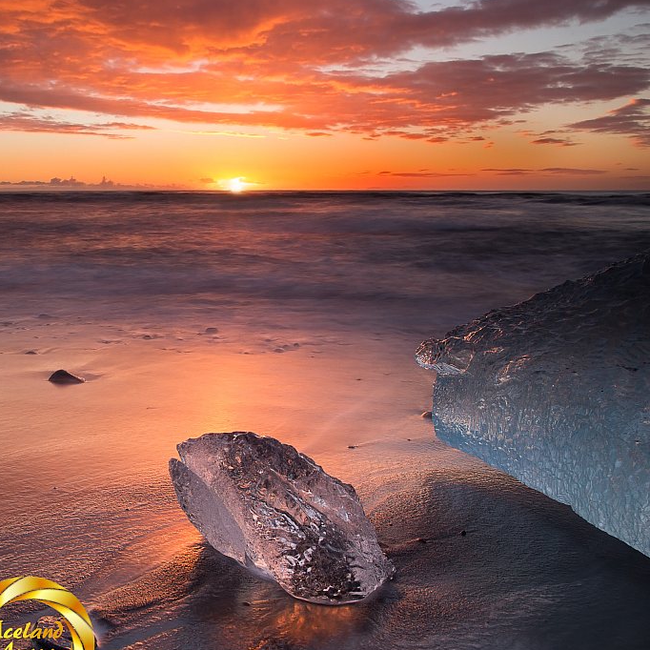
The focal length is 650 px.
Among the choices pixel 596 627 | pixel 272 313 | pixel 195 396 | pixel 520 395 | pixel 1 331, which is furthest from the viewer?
pixel 272 313

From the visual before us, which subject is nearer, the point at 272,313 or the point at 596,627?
the point at 596,627

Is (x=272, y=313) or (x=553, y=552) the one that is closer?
(x=553, y=552)

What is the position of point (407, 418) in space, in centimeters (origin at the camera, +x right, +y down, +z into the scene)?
(42, 48, 331)

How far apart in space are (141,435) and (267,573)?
1.40 metres

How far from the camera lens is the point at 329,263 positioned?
13147mm

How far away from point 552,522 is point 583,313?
2.38 ft

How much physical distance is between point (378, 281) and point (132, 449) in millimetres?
8336

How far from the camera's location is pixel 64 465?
2.66 m

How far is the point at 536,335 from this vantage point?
2048mm

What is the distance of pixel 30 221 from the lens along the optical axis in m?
22.2

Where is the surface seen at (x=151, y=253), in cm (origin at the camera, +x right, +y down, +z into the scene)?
(-378, -156, 1419)

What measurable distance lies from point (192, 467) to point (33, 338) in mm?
3985

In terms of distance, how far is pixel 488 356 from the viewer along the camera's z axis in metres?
2.11

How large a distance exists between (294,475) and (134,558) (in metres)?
0.58

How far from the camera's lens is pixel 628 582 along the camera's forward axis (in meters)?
1.85

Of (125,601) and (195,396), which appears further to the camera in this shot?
(195,396)

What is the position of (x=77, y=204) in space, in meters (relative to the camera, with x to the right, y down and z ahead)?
(-13.83, -6.74, 36.64)

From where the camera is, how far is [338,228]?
71.8 feet

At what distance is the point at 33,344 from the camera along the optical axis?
5113mm

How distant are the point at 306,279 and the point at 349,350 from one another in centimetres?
595

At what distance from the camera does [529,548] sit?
2029 mm

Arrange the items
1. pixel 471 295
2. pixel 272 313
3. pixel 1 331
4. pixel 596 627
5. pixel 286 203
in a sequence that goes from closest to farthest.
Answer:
1. pixel 596 627
2. pixel 1 331
3. pixel 272 313
4. pixel 471 295
5. pixel 286 203
